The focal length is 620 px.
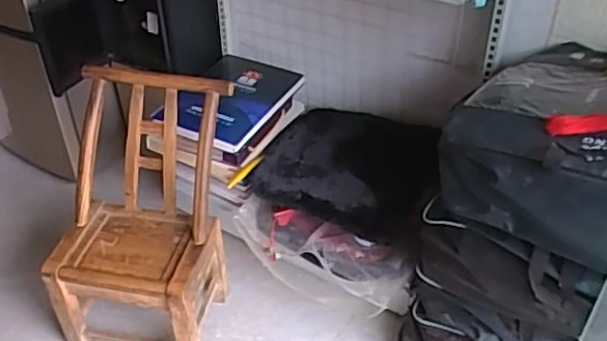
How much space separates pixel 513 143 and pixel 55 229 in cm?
147.3

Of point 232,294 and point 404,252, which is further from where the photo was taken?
point 232,294

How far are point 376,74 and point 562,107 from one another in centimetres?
74.1

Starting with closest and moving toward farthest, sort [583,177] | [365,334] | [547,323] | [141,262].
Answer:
[583,177]
[547,323]
[141,262]
[365,334]

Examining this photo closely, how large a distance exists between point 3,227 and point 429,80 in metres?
1.49

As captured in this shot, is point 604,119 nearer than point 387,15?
Yes

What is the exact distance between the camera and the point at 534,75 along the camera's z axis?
1.39 meters

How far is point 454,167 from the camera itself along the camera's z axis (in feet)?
4.24

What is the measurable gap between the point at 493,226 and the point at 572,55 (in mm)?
474

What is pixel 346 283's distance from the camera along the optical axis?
173.2 centimetres

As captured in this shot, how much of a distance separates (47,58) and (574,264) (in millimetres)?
1615

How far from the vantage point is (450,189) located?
1.32m

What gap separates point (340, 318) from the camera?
180.4cm

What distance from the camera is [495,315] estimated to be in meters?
1.39

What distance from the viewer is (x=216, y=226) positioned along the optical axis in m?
1.66

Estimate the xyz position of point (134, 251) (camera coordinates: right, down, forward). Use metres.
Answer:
(-0.454, 0.217, 1.630)

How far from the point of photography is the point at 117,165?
2338 mm

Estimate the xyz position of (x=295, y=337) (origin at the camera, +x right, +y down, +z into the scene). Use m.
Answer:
(-0.027, 0.482, 1.795)

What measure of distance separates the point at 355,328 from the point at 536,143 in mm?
828

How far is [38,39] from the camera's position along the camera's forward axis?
1.91m

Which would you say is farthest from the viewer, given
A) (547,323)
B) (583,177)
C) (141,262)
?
(141,262)

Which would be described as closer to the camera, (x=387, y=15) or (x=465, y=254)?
(x=465, y=254)

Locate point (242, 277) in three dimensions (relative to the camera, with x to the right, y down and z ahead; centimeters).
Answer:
(-20.0, 34.3, 198.1)
